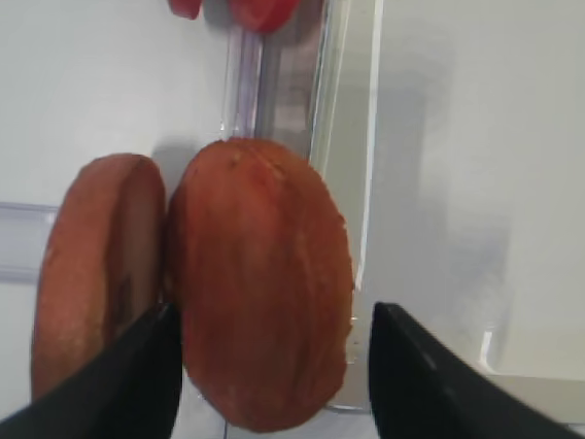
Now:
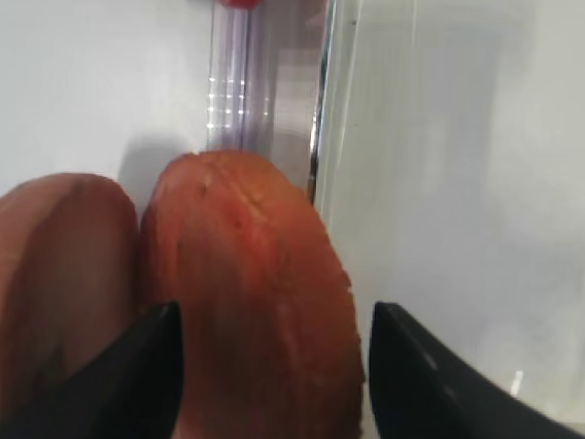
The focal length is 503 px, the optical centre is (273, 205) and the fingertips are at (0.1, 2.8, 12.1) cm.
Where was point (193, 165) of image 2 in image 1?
[223, 148]
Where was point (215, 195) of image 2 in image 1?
[244, 165]
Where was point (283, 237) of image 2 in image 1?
[298, 188]
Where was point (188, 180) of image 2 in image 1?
[219, 159]
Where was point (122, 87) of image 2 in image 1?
[153, 98]
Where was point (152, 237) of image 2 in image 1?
[185, 208]
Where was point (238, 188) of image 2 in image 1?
[263, 158]
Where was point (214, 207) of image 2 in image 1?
[242, 174]
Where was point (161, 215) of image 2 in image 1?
[191, 191]
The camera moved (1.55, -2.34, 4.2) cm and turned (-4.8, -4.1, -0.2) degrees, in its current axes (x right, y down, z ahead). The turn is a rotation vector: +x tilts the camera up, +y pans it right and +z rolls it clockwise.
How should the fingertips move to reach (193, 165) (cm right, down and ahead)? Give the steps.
Match in image 1: (223, 148)
Lens distortion: small
Corrected for the turn = (223, 148) rotated by (4.8, 4.1, 0.2) degrees = (259, 105)
Parallax in x = 259 − 193 = 66 px
Pixels from centre = 259 − 273 = -14 px
Depth = (focal length × move right − pixels from centre × move ahead) ÷ parallax = (503 × 1.55 − (-14) × 4.2) ÷ 66 = (779.65 − (-58.8)) ÷ 66 = 838.45 ÷ 66 = 12.7 cm
Right of the camera = (x − centre x) × depth ÷ focal length = (193 − 273) × 12.7 ÷ 503 = -2.0 cm
Down from the camera = (y − centre y) × depth ÷ focal length = (165 − 205) × 12.7 ÷ 503 = -1.0 cm
Offset = (right, down, depth) − fingertips = (-2.0, -1.0, 12.7) − (0.1, 2.8, 12.1) = (-2.1, -3.8, 0.6) cm
Would closing now pinch that exact spot? no
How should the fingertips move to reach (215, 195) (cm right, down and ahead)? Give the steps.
Match in image 1: (244, 165)
Lens distortion: small
Corrected for the turn = (244, 165) rotated by (4.8, 4.1, 0.2) degrees = (280, 122)
Parallax in y = 122 − 195 = -73 px
Pixels from centre = 122 − 205 = -83 px
Depth = (focal length × move down − pixels from centre × move ahead) ÷ parallax = (503 × (-2.34) − (-83) × 4.2) ÷ (-73) = (-1177.02 − (-348.6)) ÷ (-73) = -828.42 ÷ (-73) = 11.3 cm
Right of the camera = (x − centre x) × depth ÷ focal length = (215 − 273) × 11.3 ÷ 503 = -1.3 cm
Down from the camera = (y − centre y) × depth ÷ focal length = (195 − 205) × 11.3 ÷ 503 = -0.2 cm
Offset = (right, down, depth) − fingertips = (-1.3, -0.2, 11.3) − (0.1, 2.8, 12.1) = (-1.4, -3.0, -0.8) cm
Would closing now pinch that exact spot? no
